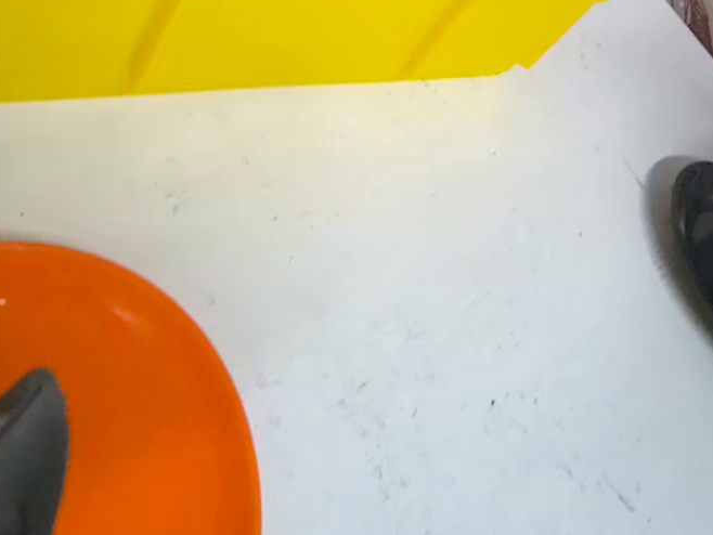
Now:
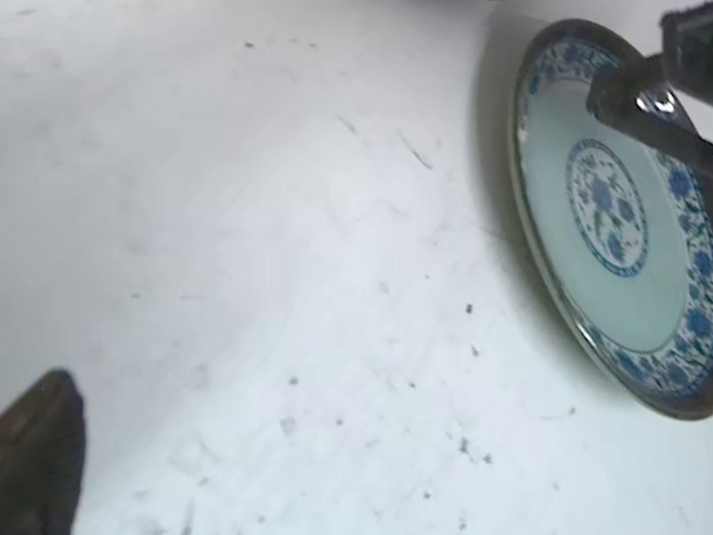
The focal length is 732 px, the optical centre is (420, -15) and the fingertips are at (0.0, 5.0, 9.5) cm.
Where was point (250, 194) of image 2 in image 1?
[502, 527]
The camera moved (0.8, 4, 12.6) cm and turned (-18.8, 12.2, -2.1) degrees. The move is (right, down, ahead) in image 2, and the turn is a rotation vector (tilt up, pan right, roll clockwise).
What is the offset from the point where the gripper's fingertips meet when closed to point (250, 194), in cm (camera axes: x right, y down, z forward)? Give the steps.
Same point in image 1: (502, 527)
Lens distortion: small
With the camera's turn undone = (502, 527) rotated by (18.8, -12.2, 2.1) degrees = (331, 219)
Parallax in x = 331 − 250 = 81 px
Pixels from centre = 331 − 420 = -89 px
Depth = (focal length × move right − pixels from centre × move ahead) ÷ parallax = (732 × 0.8 − (-89) × 12.6) ÷ 81 = (585.6 − (-1121.4)) ÷ 81 = 1707 ÷ 81 = 21.1 cm
Right of the camera ≈ -4.9 cm
Down from the camera ≈ 5.6 cm
From the fingertips = (right, down, depth) − fingertips = (-4.9, 5.6, 21.1) − (0.0, 5.0, 9.5) = (-4.9, 0.6, 11.6) cm
Between the fingers? no
